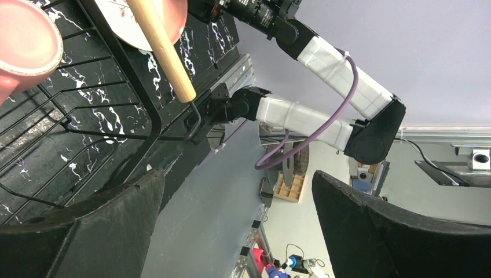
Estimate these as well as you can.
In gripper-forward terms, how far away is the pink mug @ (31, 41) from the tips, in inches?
3.8 in more.
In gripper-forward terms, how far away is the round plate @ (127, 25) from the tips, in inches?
11.4 in more.
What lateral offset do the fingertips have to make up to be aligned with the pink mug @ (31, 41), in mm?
Looks like 156 mm left.
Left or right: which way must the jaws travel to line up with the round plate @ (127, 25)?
Left for the round plate @ (127, 25).
